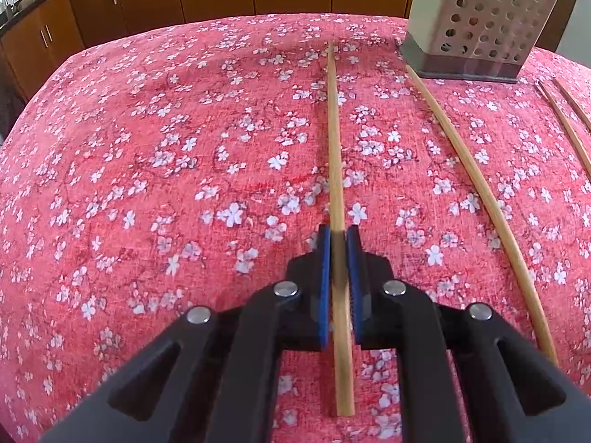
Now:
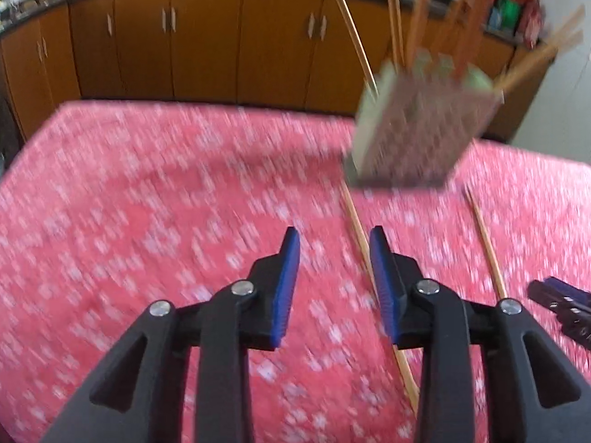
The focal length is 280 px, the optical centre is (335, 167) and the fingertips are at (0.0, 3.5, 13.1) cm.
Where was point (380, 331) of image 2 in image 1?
[492, 245]
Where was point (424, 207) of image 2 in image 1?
[503, 97]
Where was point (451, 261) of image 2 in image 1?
[547, 155]
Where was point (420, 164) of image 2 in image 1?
[492, 47]
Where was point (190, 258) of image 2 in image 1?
[215, 171]
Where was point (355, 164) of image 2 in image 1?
[419, 44]
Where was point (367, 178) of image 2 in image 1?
[436, 61]
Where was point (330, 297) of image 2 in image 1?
[419, 198]
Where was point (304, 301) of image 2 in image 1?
[385, 208]
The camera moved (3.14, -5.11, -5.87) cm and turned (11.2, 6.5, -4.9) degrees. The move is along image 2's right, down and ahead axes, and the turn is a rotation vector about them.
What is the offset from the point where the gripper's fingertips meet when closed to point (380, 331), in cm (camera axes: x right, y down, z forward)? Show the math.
Same point in image 1: (492, 245)
Lens distortion: too large to triangulate
Depth by eye: about 18.3 cm
Right of the camera: about 3.4 cm
Down from the camera: about 12.4 cm
Offset = (right, down, depth) - fingertips = (3.4, 12.4, 18.3) - (0.0, 3.5, 13.1) = (3.4, 8.9, 5.2) cm
Is that point where the fingertips would close? no
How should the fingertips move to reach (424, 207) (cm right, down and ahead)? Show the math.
Same point in image 1: (503, 97)
Lens distortion: too large to triangulate
Depth by eye: about 30.0 cm
Right of the camera: about 10.0 cm
Down from the camera: about 4.5 cm
Offset = (right, down, depth) - fingertips = (10.0, 4.5, 30.0) - (0.0, 3.5, 13.1) = (10.0, 1.0, 16.9) cm
Is that point where the fingertips would close? no
